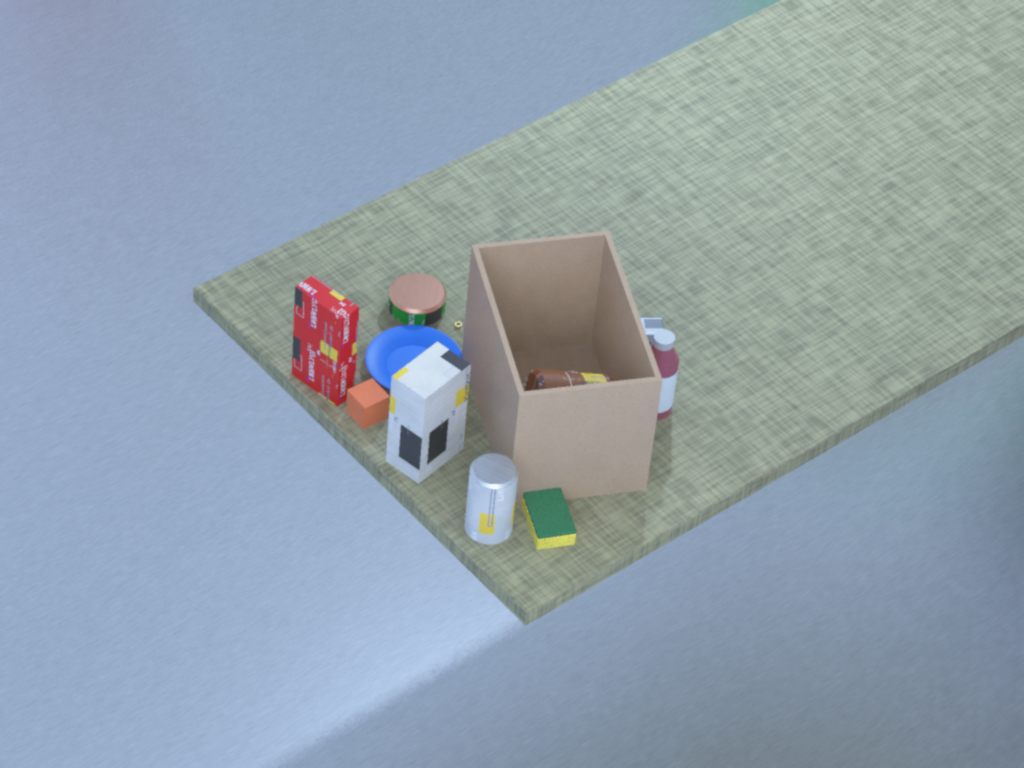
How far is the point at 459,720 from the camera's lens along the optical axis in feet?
18.719

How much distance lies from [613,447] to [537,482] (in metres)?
0.117

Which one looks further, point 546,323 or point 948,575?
point 948,575

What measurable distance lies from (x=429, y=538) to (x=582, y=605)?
299mm

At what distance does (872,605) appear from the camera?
5951 millimetres

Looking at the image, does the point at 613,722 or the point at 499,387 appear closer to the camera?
the point at 499,387

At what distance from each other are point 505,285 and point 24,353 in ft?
5.251

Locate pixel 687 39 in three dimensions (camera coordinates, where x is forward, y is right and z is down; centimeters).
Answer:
(698.8, 35.7, -70.1)

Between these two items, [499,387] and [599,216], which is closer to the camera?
[499,387]

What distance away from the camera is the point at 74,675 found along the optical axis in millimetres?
5712

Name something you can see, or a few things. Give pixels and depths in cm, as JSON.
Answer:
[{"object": "can", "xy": [491, 498], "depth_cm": 465.6}]

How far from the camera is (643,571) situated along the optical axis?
234.92 inches

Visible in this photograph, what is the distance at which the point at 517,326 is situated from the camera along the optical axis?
16.255ft

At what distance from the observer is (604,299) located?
490.6cm

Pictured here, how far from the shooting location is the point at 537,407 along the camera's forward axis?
15.252ft

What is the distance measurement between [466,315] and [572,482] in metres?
0.312

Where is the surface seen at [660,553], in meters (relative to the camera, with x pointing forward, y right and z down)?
(5.999, 0.259, 0.296)

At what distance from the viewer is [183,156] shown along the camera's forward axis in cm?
662.9
